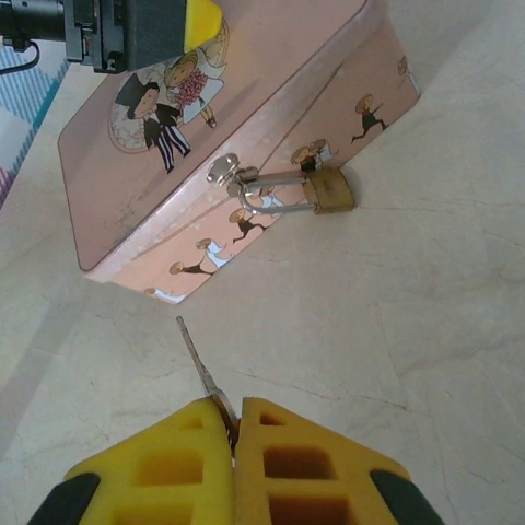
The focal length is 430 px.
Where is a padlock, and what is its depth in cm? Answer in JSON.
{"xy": [326, 190], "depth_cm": 27.7}
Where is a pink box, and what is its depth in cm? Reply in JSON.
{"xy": [302, 81], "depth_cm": 23.0}
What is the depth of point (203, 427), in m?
0.079
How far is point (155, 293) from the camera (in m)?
0.328
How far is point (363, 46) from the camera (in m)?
0.227
